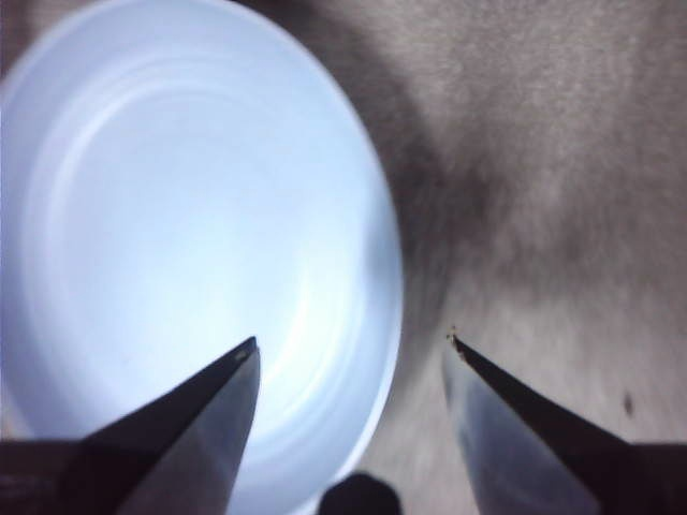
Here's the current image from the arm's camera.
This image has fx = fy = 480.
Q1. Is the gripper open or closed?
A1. The gripper is open.

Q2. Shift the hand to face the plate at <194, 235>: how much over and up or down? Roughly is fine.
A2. 65 millimetres to the left and 8 millimetres up, roughly.

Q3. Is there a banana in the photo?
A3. No, there isn't.

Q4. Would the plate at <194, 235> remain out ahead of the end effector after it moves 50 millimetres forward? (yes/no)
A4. yes

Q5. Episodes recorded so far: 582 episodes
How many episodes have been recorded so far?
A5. 582 episodes

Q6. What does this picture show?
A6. A blurry close-up of a round white plate on a grey-brown surface, with two dark gripper fingers reaching in from the bottom.

